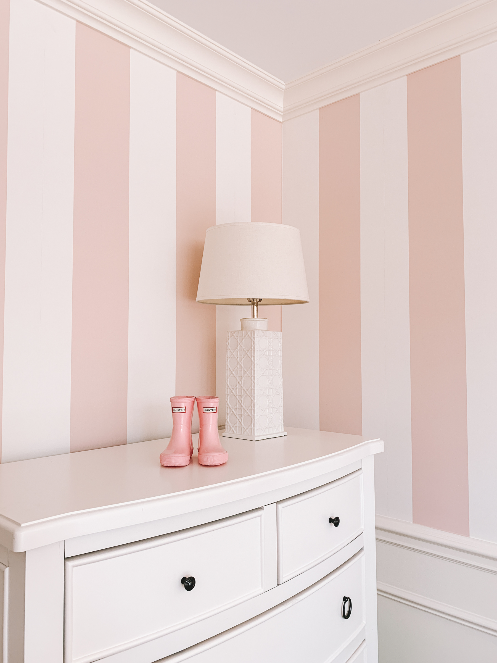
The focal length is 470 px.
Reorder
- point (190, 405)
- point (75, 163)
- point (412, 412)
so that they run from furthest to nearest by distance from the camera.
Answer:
point (412, 412) → point (75, 163) → point (190, 405)

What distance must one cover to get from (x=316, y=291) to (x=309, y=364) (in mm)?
283

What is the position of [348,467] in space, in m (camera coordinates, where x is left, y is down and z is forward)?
(-0.26, 0.35, 1.21)

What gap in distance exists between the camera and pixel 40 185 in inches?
47.1

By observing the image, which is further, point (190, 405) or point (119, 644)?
point (190, 405)

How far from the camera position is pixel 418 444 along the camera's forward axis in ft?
5.01

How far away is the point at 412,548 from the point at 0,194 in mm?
1572

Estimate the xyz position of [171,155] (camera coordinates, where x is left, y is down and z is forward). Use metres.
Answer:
(0.25, -0.57, 1.51)

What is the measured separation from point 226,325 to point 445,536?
98cm

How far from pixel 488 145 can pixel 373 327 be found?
25.9 inches

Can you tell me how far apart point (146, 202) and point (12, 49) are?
1.61 ft

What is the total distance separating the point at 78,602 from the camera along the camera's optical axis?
2.30ft

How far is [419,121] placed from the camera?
5.12 feet

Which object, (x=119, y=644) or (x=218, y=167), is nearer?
(x=119, y=644)

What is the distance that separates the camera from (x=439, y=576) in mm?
1458

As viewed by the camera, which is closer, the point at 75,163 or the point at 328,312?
the point at 75,163

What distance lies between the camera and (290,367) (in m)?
1.88

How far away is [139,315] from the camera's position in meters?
1.41

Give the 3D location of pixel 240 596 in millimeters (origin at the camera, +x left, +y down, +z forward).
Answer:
(15, 509, 900)

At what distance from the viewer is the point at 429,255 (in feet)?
4.99

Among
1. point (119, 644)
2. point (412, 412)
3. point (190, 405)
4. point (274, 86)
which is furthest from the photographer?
point (274, 86)

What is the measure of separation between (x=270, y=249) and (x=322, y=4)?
80 cm

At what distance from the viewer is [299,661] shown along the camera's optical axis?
1.00 meters
